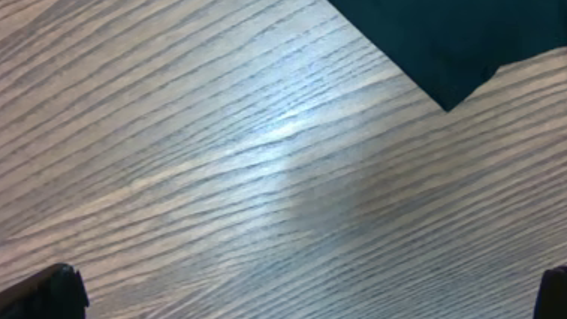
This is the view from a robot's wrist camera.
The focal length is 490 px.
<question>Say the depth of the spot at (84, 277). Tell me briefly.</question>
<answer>Depth: 30.2 cm.</answer>
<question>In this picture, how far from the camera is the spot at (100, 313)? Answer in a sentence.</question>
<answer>The spot at (100, 313) sits about 30.3 cm away.</answer>
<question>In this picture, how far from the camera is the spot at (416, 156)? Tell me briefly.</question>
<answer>About 27.1 cm.</answer>
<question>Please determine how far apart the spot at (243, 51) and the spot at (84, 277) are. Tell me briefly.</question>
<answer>About 16.4 cm apart.</answer>
